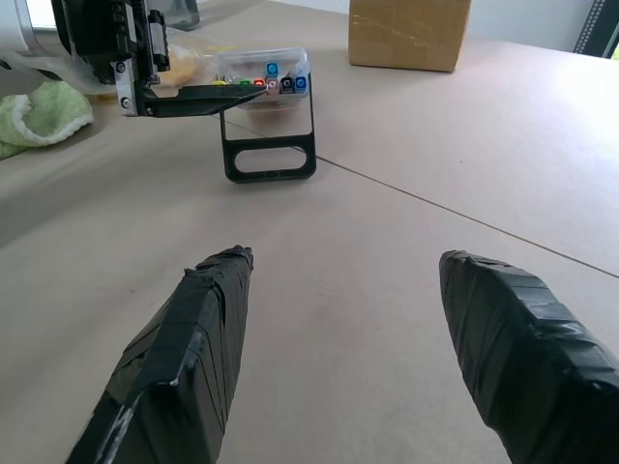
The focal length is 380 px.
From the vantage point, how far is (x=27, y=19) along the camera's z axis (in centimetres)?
21.6

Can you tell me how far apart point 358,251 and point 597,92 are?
0.369 metres

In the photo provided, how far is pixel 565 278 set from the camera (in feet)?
0.803

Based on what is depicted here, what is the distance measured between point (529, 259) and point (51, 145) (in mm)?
456

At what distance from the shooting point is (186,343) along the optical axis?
6.1 cm

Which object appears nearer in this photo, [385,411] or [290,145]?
[385,411]

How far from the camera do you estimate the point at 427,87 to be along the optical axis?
455 mm

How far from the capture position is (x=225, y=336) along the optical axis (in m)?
0.074

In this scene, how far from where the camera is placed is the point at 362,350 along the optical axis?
214mm

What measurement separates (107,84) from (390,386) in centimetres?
26.3

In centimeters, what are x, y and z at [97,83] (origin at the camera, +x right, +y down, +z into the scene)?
(-14.3, -10.1, 25.8)

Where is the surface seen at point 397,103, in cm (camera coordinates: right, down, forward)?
(10.2, -14.4, 42.9)

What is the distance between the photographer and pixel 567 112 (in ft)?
1.294

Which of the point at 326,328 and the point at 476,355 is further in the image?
the point at 326,328

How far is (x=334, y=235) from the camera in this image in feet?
0.926

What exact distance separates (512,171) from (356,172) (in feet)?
0.439

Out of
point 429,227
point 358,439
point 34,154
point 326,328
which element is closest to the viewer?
point 358,439
